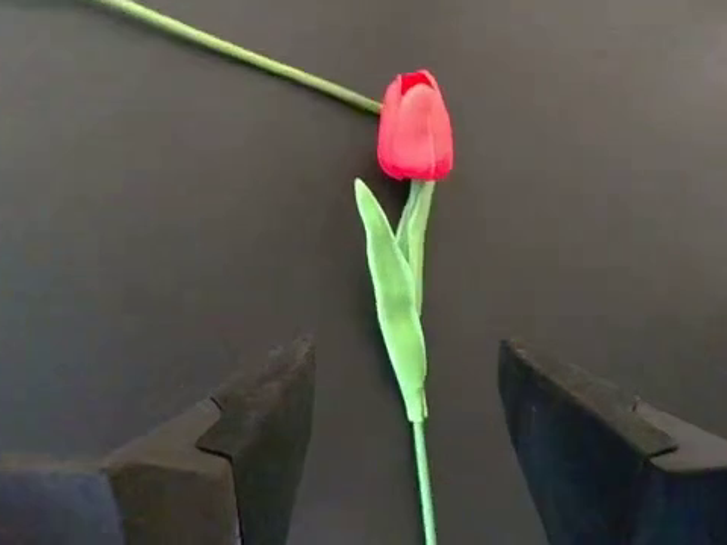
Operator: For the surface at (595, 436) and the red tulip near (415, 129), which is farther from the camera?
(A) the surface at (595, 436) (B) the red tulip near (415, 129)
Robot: (B)
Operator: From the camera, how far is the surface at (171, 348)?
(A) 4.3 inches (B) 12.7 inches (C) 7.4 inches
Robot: (C)
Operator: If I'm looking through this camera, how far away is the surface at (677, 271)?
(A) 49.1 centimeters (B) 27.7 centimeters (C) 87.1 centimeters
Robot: (B)
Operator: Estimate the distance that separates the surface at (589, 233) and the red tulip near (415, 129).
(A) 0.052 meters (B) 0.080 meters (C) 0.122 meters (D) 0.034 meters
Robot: (C)
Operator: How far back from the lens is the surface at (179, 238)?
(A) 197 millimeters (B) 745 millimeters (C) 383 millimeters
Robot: (A)
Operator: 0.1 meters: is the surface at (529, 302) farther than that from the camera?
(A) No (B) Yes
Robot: (B)
